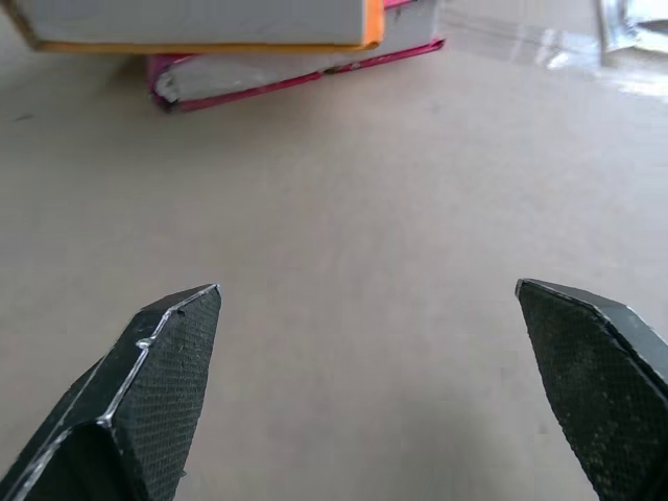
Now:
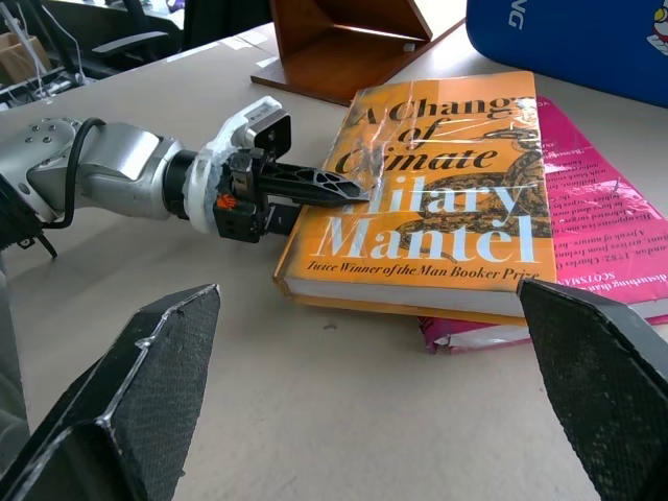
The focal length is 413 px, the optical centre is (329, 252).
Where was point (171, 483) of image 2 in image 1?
on the gripper
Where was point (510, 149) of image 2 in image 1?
out of view
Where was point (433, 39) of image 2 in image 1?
out of view
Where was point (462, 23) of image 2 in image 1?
out of view
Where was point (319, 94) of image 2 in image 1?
out of view
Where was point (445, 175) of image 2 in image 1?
out of view
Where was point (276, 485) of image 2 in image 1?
out of view
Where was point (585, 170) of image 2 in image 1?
out of view
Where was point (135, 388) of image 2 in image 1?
on the gripper
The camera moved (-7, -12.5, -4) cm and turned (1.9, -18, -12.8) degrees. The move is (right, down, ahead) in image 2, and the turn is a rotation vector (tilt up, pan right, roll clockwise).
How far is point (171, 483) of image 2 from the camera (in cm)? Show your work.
In image 1: it moves with the camera, so can't triangulate
Depth by eye: about 7.2 cm
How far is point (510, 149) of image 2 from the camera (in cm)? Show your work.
In image 1: out of view, so can't triangulate
Depth by eye: about 27.3 cm
